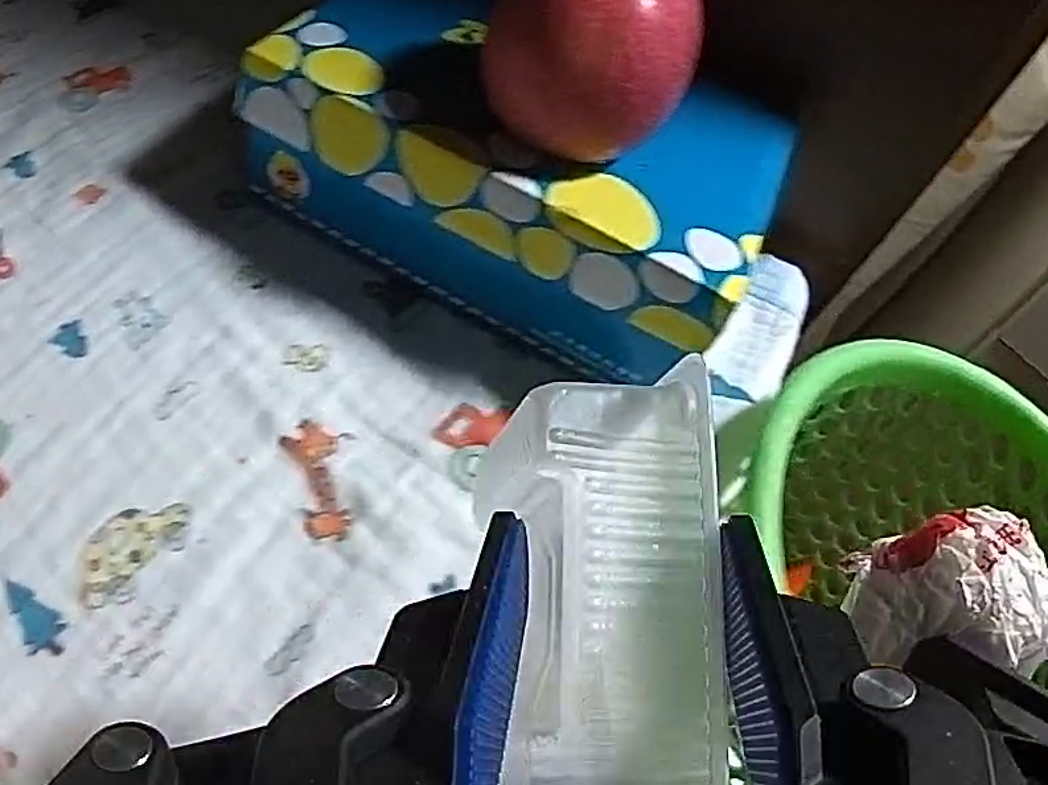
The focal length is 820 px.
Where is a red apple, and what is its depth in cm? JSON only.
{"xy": [598, 29], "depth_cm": 26.4}
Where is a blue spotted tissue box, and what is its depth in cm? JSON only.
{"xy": [619, 267], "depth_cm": 29.8}
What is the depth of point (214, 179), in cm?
35.0
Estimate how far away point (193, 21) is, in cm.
41.4
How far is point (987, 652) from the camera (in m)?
0.16
